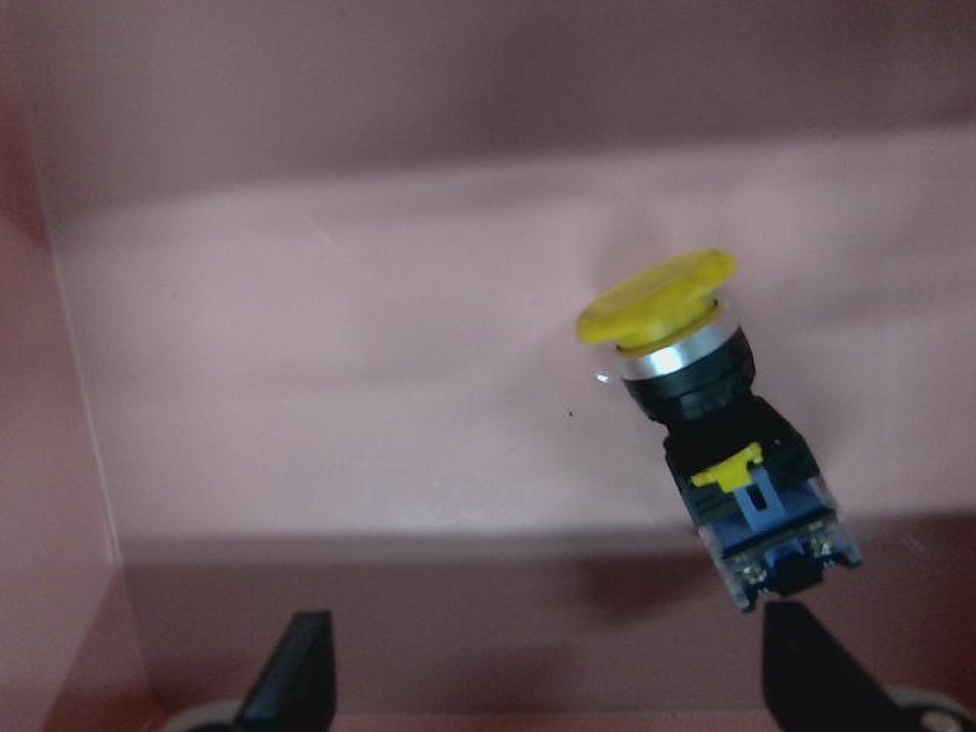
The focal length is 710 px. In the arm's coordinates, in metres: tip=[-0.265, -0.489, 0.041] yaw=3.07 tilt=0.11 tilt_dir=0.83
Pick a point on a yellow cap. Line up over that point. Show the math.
Yellow cap: at (645, 313)
Going straight down, the gripper lands at: (543, 545)
Error right in the picture ~ 0.022 m
Error up in the picture ~ 0.070 m
Picture right, in the arm's axes = (cos(yaw), sin(yaw)) = (cos(3.07), sin(3.07)) = (-0.997, 0.072)
Picture up, in the arm's axes = (-sin(yaw), cos(yaw)) = (-0.072, -0.997)
Move = error right * picture right + error up * picture up = 0.022 * (-0.997, 0.072) + 0.070 * (-0.072, -0.997) = (-0.027, -0.068) m
New position = tip + move = (-0.265, -0.489) + (-0.027, -0.068) = (-0.292, -0.557) m
Distance to move = sqrt((-0.027)**2 + (-0.068)**2) = 0.073 m
Already lined up (within 0.02 m)? 0.073 >= 0.02, so no
